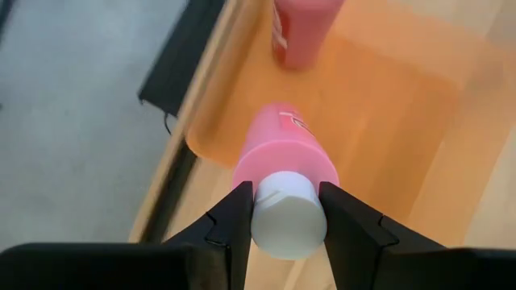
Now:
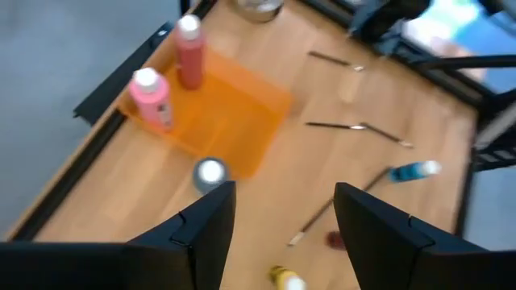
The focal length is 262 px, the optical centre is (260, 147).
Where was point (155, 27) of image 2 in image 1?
out of view
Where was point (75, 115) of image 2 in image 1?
[141, 101]
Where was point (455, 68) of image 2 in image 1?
out of view
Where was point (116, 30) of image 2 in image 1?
out of view
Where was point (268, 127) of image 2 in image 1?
[447, 117]
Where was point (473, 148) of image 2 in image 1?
out of view
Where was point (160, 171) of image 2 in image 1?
hidden
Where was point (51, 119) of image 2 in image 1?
[124, 93]
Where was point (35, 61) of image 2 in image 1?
[94, 31]
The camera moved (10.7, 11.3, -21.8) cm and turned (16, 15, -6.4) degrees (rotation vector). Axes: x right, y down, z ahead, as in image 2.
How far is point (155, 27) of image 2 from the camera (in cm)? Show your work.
Same point in image 1: out of view, so can't triangulate
Depth by eye ≈ 145.9 cm
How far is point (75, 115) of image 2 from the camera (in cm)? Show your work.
Same point in image 1: (141, 101)
Lens distortion: small
Corrected for the turn = (141, 101) rotated by (-16, -15, 6.4) degrees = (51, 154)
Parallax in y = 154 - 115 = 39 px
Pixels from centre = 154 - 147 = 7 px
Depth = (focal length × move down - pixels from centre × move ahead) / parallax = (262 × 11.3 - 7 × (-21.8)) / 39 = (2960.6 - (-152.6)) / 39 = 3113.2 / 39 = 79.8 cm
